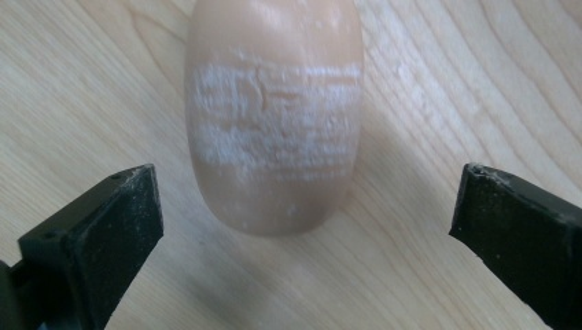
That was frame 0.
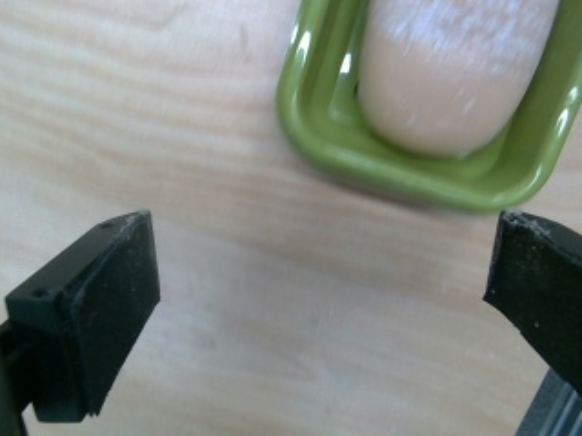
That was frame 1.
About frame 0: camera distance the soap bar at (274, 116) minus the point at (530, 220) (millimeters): 24
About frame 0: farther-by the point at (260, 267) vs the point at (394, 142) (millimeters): 21
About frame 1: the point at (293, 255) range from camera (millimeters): 165
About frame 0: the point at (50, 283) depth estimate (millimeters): 56
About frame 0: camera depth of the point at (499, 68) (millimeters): 104
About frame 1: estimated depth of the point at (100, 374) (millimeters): 73
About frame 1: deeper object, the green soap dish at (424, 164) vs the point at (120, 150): point at (120, 150)
